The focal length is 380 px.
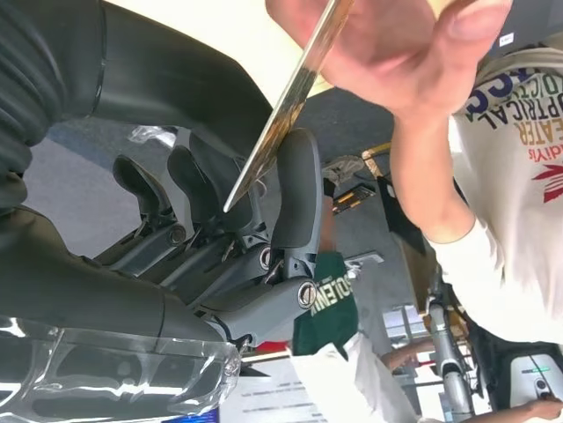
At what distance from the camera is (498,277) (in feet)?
1.98

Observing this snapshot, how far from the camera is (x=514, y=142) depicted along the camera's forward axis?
68.4 centimetres

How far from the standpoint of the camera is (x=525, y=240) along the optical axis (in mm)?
610

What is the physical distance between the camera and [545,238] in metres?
0.59

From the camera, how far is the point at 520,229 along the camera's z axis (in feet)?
2.04

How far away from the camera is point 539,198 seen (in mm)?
628

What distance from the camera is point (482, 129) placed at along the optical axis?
728 millimetres

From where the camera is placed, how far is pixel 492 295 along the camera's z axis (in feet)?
2.01
